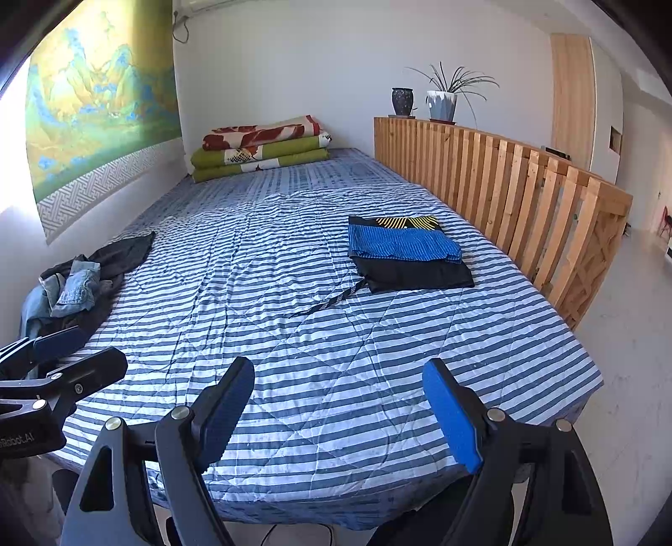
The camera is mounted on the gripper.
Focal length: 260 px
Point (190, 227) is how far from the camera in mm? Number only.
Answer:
767
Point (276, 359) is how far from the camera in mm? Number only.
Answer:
354
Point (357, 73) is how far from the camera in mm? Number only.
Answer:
1431
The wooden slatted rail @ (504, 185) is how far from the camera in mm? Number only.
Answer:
509
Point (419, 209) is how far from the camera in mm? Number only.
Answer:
727
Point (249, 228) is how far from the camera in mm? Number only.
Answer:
696
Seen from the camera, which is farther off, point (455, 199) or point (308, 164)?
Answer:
point (308, 164)
